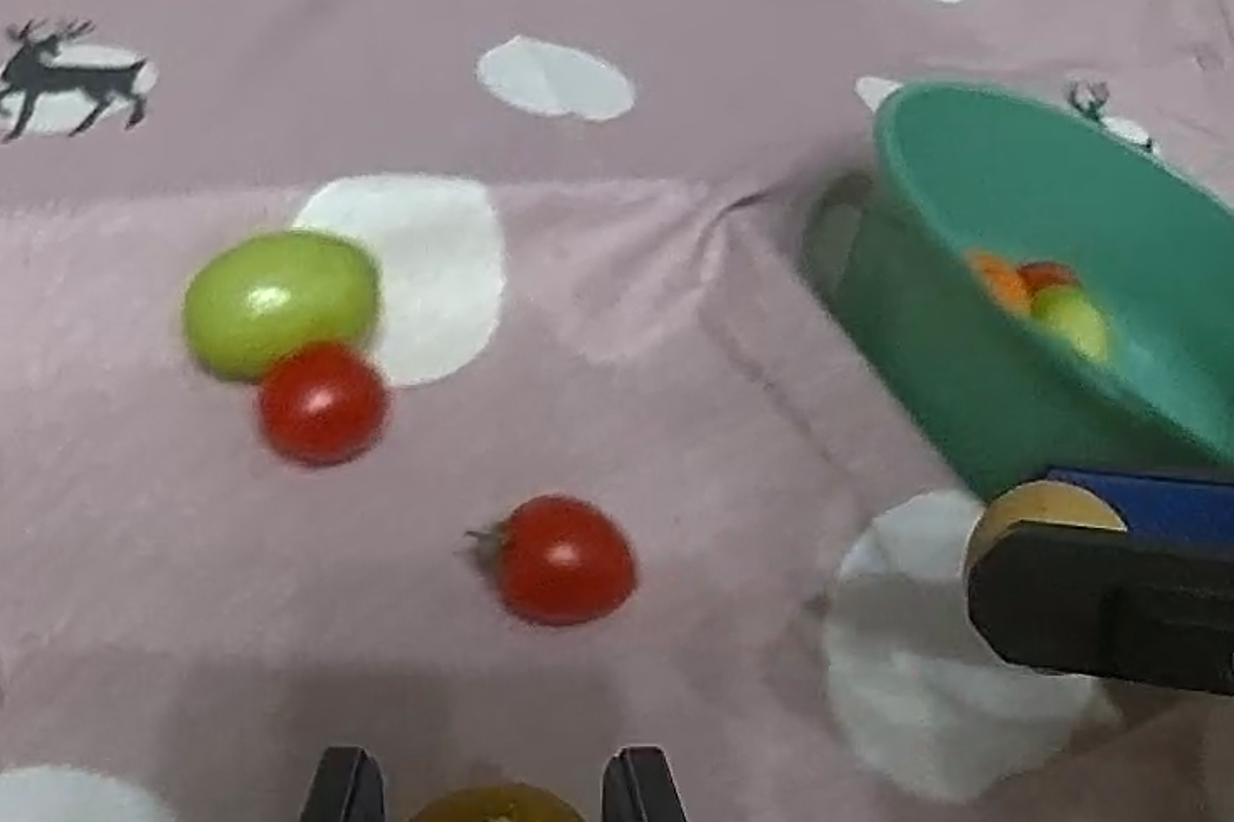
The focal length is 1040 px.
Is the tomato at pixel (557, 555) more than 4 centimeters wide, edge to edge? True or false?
False.
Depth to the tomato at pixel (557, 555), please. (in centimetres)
21.6
